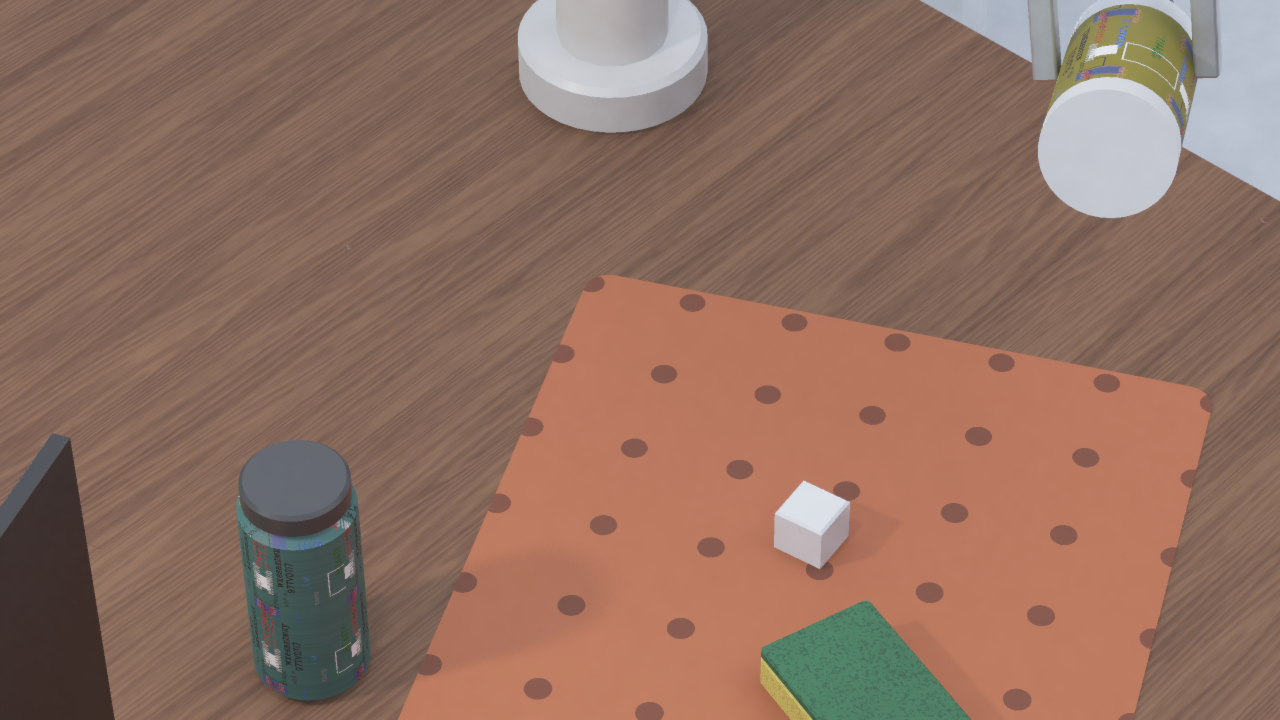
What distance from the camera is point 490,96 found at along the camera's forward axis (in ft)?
7.531

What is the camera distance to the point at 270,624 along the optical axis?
6.287ft

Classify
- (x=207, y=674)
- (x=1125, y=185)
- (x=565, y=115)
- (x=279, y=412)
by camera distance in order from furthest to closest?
(x=565, y=115) → (x=279, y=412) → (x=207, y=674) → (x=1125, y=185)

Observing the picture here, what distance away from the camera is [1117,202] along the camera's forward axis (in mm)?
1808

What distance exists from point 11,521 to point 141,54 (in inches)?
34.29

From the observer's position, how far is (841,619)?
195.8cm

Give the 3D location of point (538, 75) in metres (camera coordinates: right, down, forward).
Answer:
(-0.060, -0.168, 2.261)

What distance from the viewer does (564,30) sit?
89.06 inches

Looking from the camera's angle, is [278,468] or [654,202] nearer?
[278,468]

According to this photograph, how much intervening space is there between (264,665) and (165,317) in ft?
0.953

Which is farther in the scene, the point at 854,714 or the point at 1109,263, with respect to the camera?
the point at 1109,263

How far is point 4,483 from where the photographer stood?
81.46 inches

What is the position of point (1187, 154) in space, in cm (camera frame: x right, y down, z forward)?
(32.3, -12.1, 225.4)

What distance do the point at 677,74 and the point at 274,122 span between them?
0.243m

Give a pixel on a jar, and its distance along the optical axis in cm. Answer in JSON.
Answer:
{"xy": [303, 570], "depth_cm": 188.2}

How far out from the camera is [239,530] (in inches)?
74.41

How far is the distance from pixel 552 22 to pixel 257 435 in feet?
1.149

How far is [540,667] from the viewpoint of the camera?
1.972 m
